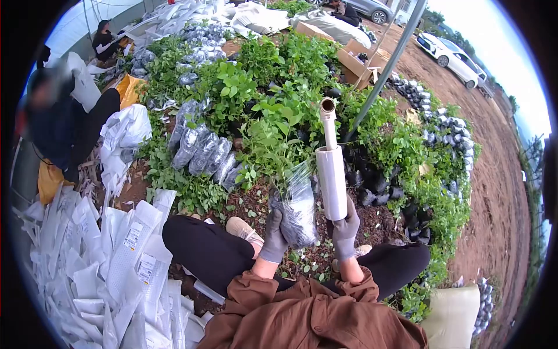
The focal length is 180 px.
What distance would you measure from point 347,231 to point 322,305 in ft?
0.55

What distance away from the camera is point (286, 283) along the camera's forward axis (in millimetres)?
455

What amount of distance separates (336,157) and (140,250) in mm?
749

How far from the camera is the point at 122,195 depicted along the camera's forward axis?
678 mm

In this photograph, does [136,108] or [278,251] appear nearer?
[278,251]

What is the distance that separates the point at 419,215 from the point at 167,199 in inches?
57.32

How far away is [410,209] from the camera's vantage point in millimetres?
974

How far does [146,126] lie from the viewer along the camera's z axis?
80.2 cm

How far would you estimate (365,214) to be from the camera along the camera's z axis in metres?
0.89

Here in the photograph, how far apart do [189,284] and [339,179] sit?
74.8cm

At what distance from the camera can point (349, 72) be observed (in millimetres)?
1456

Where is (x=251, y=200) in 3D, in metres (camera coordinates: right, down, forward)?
(-0.149, 0.092, 0.814)

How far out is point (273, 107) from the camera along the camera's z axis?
61.2 cm

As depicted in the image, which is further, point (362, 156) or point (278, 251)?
point (362, 156)

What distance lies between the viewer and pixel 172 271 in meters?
0.62

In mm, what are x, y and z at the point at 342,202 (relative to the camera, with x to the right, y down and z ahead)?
(123, 46, 360)

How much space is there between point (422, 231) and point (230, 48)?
2139 millimetres

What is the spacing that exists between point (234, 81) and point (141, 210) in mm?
669

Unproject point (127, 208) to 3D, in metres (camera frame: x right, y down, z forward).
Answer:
(-0.827, 0.151, 0.664)

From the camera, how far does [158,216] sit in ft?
1.94

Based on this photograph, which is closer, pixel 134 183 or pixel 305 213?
pixel 305 213
